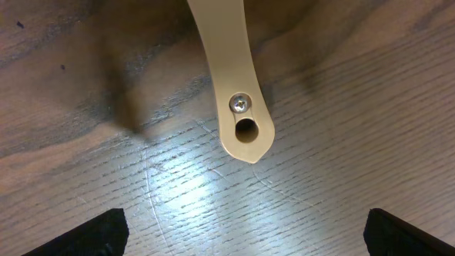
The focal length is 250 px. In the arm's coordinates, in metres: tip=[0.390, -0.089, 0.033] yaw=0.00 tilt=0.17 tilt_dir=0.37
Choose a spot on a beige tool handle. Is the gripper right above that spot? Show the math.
Beige tool handle: pixel (247, 132)
Where the gripper would land: (231, 173)
Error right in the picture: about 0.007 m
Error up in the picture: about 0.028 m
Picture right, in the arm's axes = (cos(yaw), sin(yaw)) = (cos(0.00), sin(0.00)) = (1.000, 0.000)
Picture up, in the arm's axes = (-sin(yaw), cos(yaw)) = (0.000, 1.000)
Move = error right * picture right + error up * picture up = 0.007 * (1.000, 0.000) + 0.028 * (0.000, 1.000) = (0.007, 0.028) m
New position = tip + move = (0.390, -0.089) + (0.007, 0.028) = (0.397, -0.061) m
Distance to move = sqrt(0.007^2 + 0.028^2) = 0.029 m
Lined up (within 0.02 m)? 0.029 >= 0.02, so no
